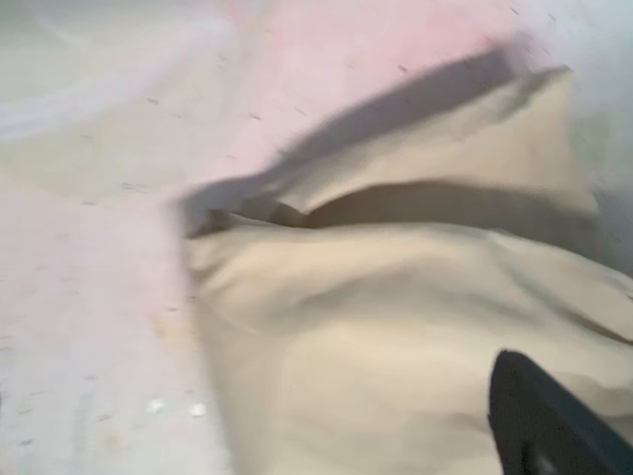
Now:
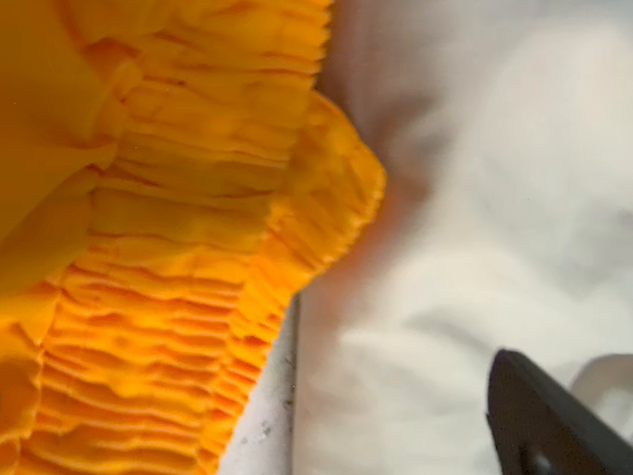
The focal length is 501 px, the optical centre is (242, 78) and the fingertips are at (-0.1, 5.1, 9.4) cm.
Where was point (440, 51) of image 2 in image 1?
[243, 372]
